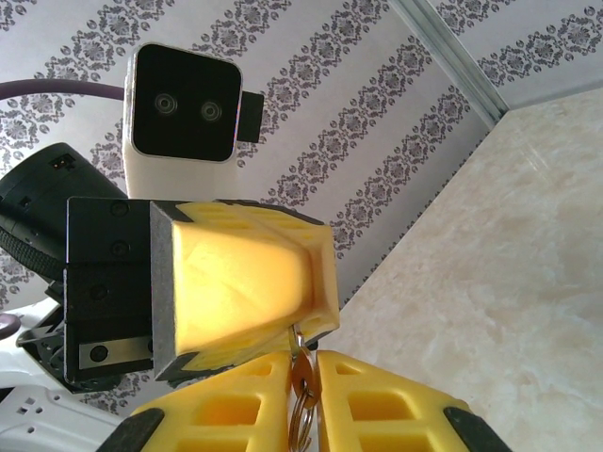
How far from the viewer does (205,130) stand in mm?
158

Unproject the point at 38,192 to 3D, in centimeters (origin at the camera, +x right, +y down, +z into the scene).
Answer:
(-13.4, -1.9, 18.7)

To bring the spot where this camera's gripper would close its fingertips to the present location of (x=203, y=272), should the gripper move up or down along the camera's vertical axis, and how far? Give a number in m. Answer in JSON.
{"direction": "up", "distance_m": 0.025}

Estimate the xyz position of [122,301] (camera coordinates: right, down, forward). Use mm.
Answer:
(-68, 27, 140)

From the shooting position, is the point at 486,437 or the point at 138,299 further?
the point at 138,299

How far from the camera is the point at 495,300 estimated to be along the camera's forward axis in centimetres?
42.7

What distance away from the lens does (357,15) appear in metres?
0.709

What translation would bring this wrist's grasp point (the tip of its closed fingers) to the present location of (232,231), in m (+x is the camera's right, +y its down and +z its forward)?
(-0.018, -0.035, 0.000)

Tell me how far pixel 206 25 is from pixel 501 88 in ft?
1.924

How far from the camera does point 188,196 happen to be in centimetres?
16.5

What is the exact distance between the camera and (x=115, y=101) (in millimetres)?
623

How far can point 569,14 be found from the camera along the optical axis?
550 millimetres

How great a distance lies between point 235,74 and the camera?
0.157 metres

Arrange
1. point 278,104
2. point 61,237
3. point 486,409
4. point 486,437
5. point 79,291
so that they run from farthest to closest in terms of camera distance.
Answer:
point 278,104 → point 486,409 → point 61,237 → point 79,291 → point 486,437

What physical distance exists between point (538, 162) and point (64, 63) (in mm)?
757

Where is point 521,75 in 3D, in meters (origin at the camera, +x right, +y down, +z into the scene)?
(0.413, -0.290, 0.689)

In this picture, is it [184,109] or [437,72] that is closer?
[184,109]

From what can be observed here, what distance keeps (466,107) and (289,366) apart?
2.772 feet

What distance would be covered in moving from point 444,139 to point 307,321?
78.4 centimetres

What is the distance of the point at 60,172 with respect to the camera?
0.635 feet

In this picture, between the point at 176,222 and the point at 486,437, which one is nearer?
the point at 486,437

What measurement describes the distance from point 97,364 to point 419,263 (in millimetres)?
532

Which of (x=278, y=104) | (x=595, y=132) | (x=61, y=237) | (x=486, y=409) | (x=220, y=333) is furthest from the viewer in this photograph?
(x=278, y=104)

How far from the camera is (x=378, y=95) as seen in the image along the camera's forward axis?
739mm

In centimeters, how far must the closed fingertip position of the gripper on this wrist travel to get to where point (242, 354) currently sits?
2.7

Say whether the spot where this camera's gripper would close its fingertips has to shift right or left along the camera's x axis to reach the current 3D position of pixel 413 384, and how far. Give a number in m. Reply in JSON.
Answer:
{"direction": "right", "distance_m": 0.021}
